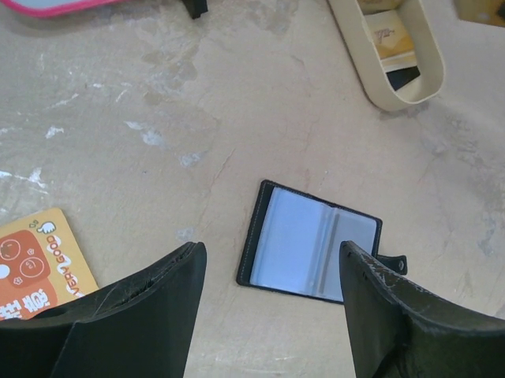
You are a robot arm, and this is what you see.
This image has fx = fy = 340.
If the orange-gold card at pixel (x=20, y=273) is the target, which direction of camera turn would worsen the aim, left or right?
right
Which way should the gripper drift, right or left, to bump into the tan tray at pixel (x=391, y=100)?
right
